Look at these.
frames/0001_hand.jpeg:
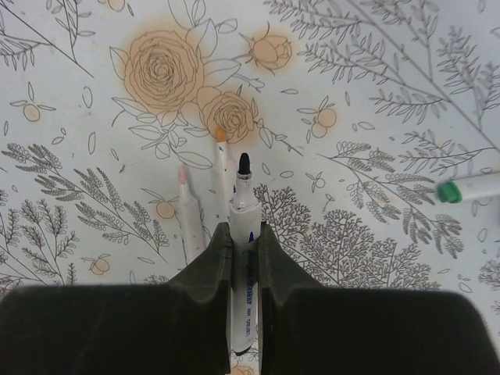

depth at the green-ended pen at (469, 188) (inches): 7
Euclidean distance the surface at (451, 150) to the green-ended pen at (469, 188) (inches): 1
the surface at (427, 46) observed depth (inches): 6
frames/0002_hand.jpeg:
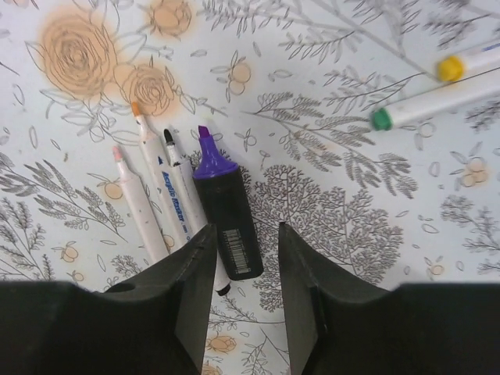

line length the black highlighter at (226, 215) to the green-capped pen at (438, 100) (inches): 5
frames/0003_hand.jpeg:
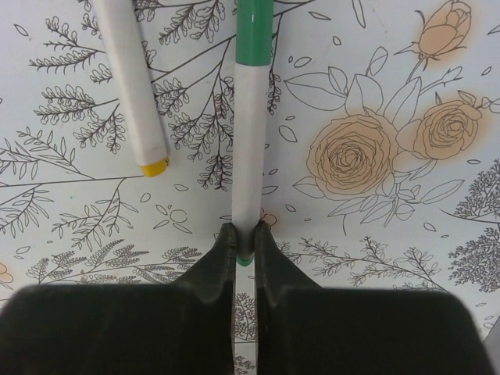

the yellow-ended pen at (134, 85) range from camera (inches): 5
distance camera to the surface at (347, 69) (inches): 5
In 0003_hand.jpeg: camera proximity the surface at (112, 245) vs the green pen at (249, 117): green pen at (249, 117)
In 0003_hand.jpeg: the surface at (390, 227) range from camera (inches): 6
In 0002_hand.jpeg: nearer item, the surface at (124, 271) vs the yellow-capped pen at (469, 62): yellow-capped pen at (469, 62)
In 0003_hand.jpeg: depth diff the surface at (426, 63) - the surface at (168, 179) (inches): -1
